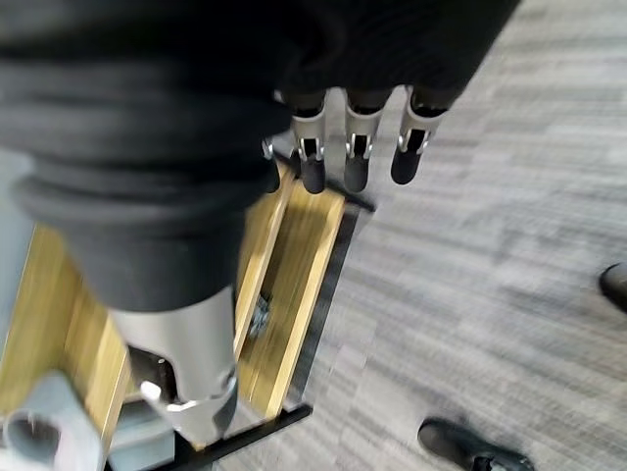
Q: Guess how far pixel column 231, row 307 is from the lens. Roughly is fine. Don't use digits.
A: Three inches
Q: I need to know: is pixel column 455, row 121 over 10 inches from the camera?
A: Yes
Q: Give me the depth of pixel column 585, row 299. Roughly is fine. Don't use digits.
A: Twenty inches
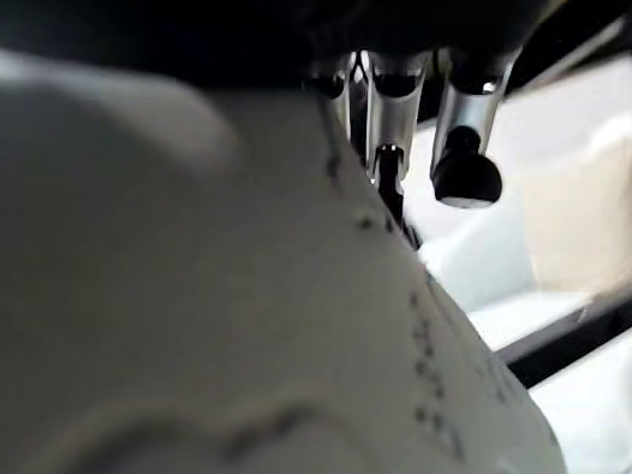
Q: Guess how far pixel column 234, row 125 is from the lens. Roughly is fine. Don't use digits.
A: Three inches
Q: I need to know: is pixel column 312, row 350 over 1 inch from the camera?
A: Yes
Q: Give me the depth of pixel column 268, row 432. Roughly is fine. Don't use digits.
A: Two inches
